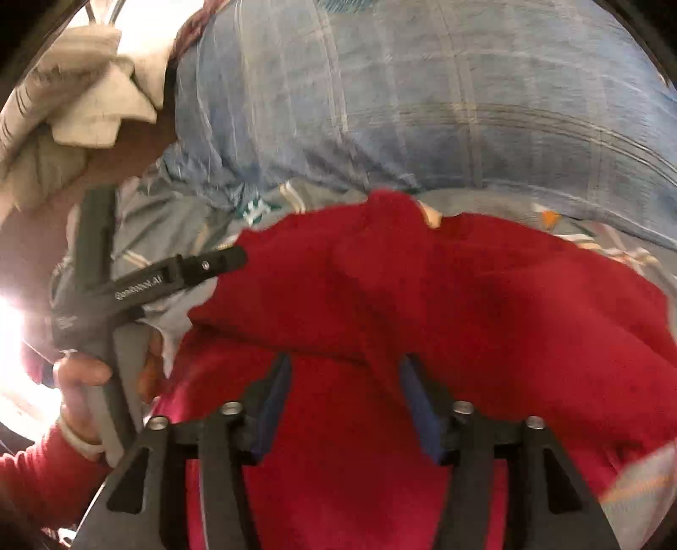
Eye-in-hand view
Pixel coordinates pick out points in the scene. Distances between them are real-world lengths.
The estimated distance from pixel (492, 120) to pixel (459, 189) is 0.09 m.
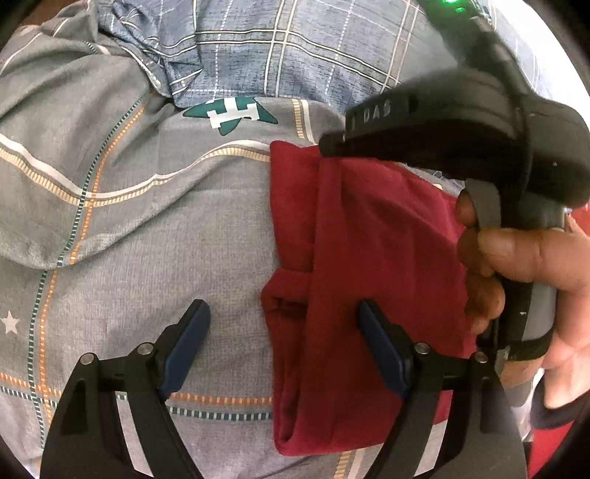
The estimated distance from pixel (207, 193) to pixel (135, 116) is 0.13 m.
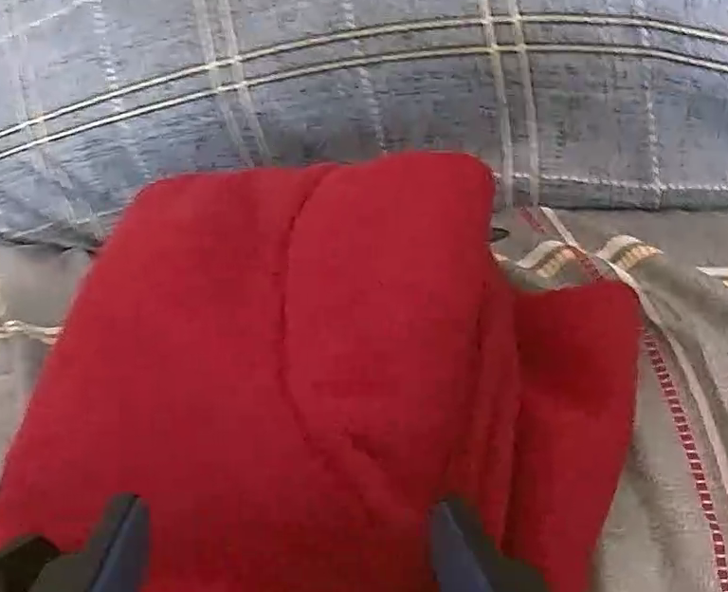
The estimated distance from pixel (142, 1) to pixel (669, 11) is 0.29 m.
